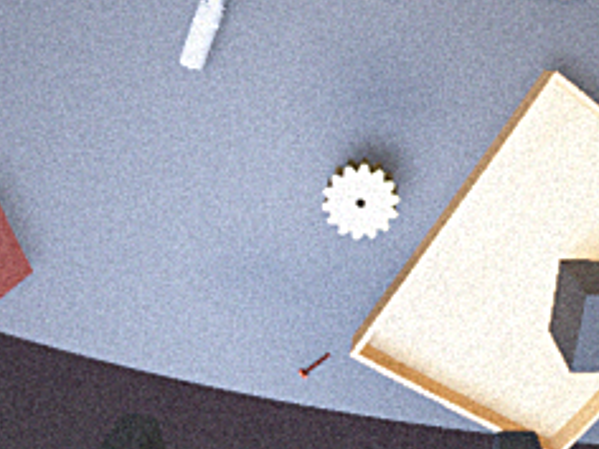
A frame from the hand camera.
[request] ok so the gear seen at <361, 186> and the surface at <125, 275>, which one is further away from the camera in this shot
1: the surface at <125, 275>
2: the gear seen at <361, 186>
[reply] 1
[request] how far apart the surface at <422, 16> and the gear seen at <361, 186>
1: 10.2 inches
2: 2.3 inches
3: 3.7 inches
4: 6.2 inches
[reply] 3
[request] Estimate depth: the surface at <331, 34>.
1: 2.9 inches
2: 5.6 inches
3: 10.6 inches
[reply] 3
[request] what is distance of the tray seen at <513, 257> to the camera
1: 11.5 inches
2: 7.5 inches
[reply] 1
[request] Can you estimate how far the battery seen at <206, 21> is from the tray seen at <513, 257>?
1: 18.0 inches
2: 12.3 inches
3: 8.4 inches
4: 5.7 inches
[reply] 3
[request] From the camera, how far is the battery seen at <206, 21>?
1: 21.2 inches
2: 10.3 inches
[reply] 2
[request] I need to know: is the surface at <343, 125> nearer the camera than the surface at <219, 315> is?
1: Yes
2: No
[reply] 1
